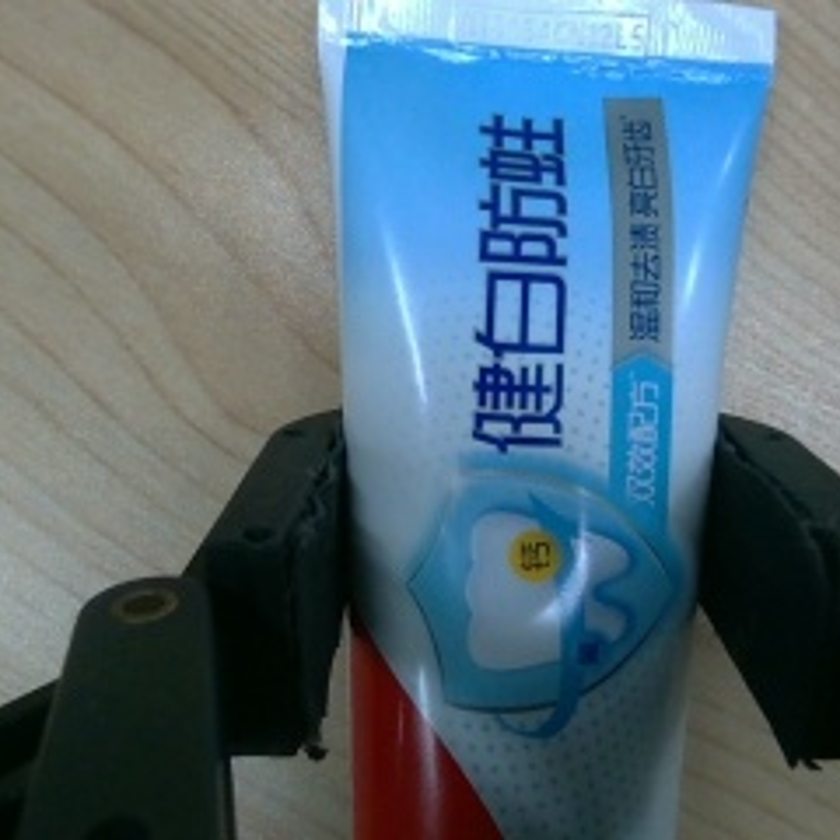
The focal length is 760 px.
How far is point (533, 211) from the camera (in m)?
0.077
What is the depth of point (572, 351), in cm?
7.5
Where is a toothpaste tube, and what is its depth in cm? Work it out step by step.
Location: (547, 120)
Endpoints: (344, 420), (712, 420)
Apparent size = 712 - 344 = 368 px
Actual size ≈ 3.8 cm
Depth = focal length × actual size / apparent size = 760 × 3.8 / 368 = 7.8 cm
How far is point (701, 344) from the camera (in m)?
0.078
